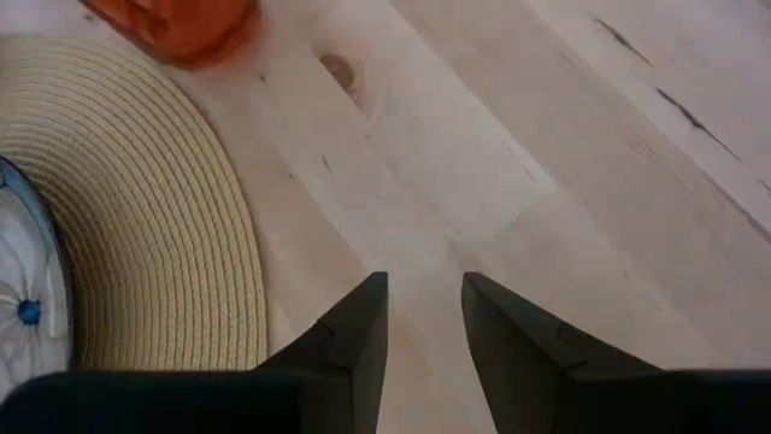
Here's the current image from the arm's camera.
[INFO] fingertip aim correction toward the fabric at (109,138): 16.9 cm to the left, then 2.2 cm up
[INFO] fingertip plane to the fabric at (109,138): 12.5 cm
